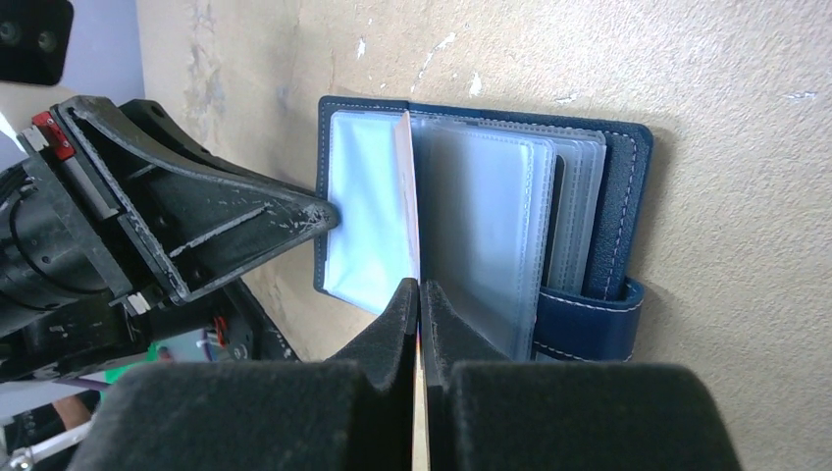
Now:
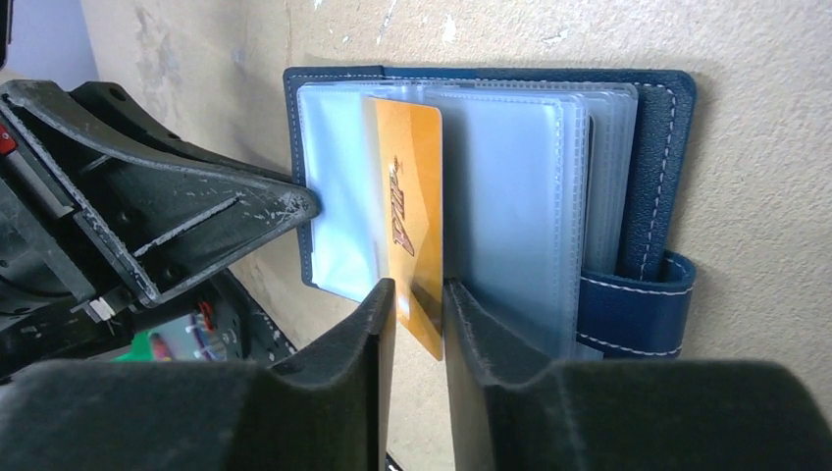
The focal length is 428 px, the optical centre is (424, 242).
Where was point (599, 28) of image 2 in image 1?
[603, 94]
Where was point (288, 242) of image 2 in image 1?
[306, 259]
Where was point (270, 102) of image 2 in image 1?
[307, 135]
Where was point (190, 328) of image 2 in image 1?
[201, 342]
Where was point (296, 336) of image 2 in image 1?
[307, 354]
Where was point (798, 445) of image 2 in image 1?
on the gripper
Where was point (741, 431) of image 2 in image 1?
on the gripper
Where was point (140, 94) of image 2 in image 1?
[183, 119]
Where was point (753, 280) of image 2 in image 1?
[730, 316]
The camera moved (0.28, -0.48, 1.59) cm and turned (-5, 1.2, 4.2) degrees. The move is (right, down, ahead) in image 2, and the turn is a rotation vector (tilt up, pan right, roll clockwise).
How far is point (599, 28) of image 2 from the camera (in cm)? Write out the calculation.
Match in image 1: (603, 94)
Lens distortion: small
With the camera's turn undone = (603, 94) rotated by (5, -1.2, -4.2) degrees = (586, 39)
Parallax in x = 586 - 599 = -13 px
Pixels from centre = 586 - 424 = 162 px
Depth = (focal length * move right - pixels from centre * move ahead) / parallax = (428 * 0.28 - 162 * 1.59) / (-13) = (119.84 - 257.58) / (-13) = -137.74 / (-13) = 10.6 cm
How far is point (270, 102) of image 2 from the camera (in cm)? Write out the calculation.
Match in image 1: (307, 135)
Lens distortion: small
With the camera's turn undone = (307, 135) rotated by (5, -1.2, -4.2) degrees = (285, 103)
Parallax in x = 285 - 270 = 15 px
Pixels from centre = 285 - 424 = -139 px
Depth = (focal length * move right - pixels from centre * move ahead) / parallax = (428 * 0.28 - (-139) * 1.59) / 15 = (119.84 - (-221.01)) / 15 = 340.85 / 15 = 22.7 cm
